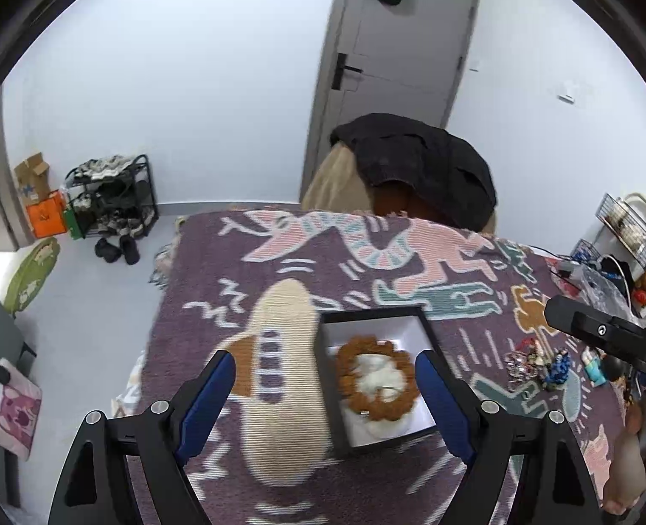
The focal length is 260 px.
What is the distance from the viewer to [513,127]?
91.4 centimetres

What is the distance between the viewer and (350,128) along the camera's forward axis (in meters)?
0.578

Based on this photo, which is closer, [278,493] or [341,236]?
[278,493]

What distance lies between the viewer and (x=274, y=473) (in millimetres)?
154

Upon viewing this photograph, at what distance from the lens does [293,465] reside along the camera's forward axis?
162 mm

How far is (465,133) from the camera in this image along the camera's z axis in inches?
50.79

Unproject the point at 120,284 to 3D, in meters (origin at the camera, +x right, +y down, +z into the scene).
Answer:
(-1.120, 0.096, 1.123)

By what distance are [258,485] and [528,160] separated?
1399 millimetres

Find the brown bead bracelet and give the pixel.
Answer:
[379, 383]

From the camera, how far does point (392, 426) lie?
188mm

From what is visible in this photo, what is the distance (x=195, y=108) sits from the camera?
1.187 metres

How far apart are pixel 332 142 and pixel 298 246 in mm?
424

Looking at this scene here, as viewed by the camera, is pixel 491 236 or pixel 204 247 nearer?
pixel 204 247

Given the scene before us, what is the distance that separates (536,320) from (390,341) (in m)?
0.318

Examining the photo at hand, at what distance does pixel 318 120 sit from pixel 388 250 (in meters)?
1.292

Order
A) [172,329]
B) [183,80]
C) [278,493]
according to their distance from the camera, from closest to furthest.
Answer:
[278,493], [172,329], [183,80]

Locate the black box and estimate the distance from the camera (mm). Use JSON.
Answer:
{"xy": [428, 326], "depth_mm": 228}

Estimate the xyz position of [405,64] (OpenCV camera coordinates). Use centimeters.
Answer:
(48.4, -119.5, 117.1)

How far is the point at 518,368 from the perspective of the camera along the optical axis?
0.847 feet

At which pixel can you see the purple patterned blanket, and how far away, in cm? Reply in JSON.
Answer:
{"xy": [203, 275], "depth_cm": 29.4}
